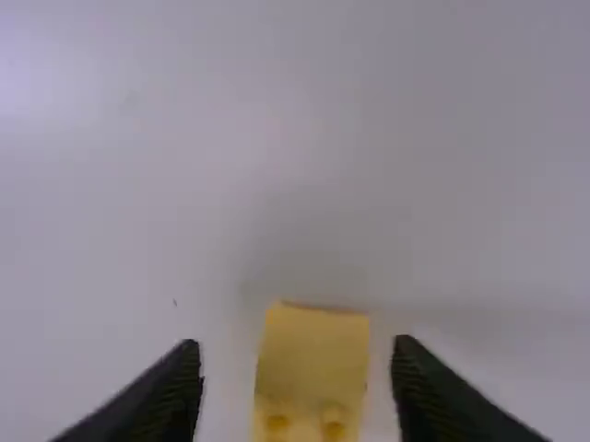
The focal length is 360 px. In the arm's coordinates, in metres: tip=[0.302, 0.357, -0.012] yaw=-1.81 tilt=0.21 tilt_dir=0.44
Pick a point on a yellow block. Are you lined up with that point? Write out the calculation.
Yellow block: pixel (313, 360)
Spot straight below the gripper: (300, 351)
Error right in the image ≈ 0.004 m
Error up in the image ≈ -0.002 m
Image right, in the arm's axes = (cos(yaw), sin(yaw)) = (cos(-1.81), sin(-1.81)) = (-0.237, -0.972)
Image up, in the arm's axes = (-sin(yaw), cos(yaw)) = (0.972, -0.237)
Move = error right × image right + error up × image up = 0.004 × (-0.237, -0.972) + (-0.002) × (0.972, -0.237) = (-0.003, -0.003) m
New position = tip + move = (0.302, 0.357) + (-0.003, -0.003) = (0.299, 0.354) m
Length of the move = √((-0.003)² + (-0.003)²) = 0.004 m
Lined up (within 0.02 m)? 0.004 < 0.02, so yes
